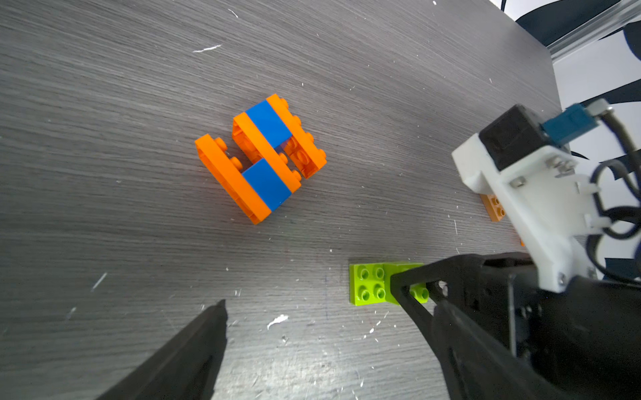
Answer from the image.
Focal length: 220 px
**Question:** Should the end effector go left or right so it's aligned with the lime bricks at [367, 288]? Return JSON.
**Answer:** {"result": "right"}

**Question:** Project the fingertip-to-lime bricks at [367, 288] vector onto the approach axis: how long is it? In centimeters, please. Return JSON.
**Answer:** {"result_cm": 7.8}

